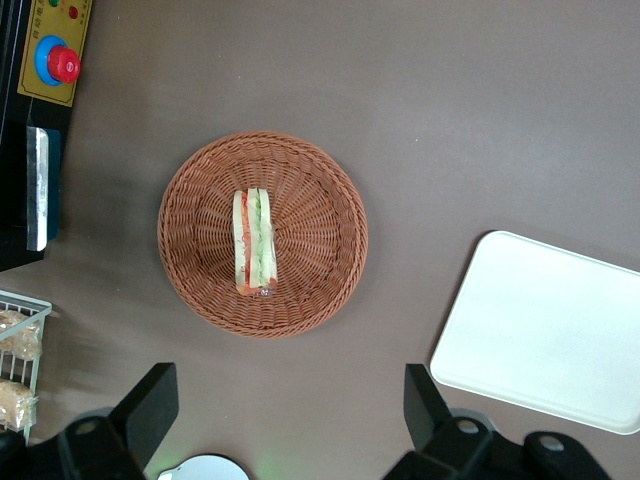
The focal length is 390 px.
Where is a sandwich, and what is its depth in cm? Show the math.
Position in the image: (255, 243)
Edge pixels: (234, 242), (273, 240)
Size in pixels = sqrt((273 - 234)^2 + (242 - 240)^2) = 39 px
Actual size ≈ 5.1 cm
Distance = focal length * actual size / size in pixels = 390 * 5.1 / 39 = 51.0 cm
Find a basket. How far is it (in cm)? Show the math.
Position in the image: (320, 200)
Edge pixels: (157, 234), (367, 234)
Size in pixels = 367 - 157 = 210 px
Actual size ≈ 29.5 cm
Distance = focal length * actual size / size in pixels = 390 * 29.5 / 210 = 54.8 cm
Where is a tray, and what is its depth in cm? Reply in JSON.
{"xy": [544, 330], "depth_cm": 61.4}
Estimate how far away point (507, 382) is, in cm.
63.4
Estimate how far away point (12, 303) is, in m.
0.610
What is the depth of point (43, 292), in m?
0.624
